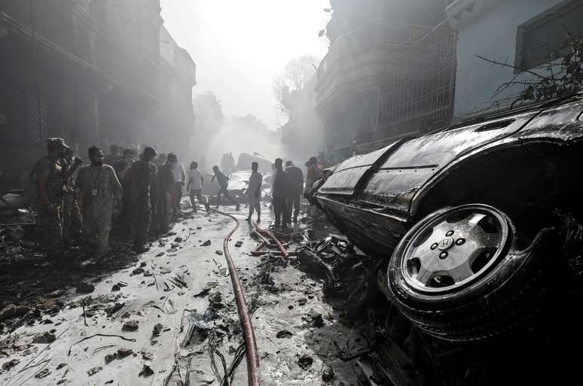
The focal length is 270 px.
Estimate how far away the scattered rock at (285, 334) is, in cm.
265.2
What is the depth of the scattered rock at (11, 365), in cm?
212.9
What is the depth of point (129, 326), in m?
2.652
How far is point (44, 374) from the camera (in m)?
2.041
